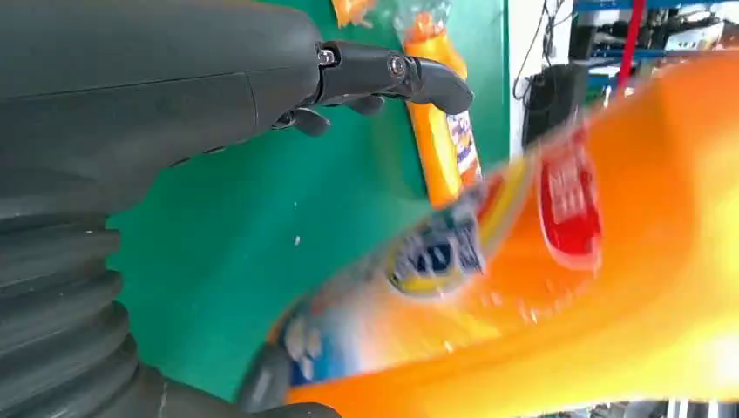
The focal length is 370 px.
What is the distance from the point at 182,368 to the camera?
30.7cm

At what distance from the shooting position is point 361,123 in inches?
16.49

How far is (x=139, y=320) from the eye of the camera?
0.879 feet

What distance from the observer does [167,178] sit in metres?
0.262

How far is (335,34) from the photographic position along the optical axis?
35.0 centimetres

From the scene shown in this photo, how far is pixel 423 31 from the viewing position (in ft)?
1.311
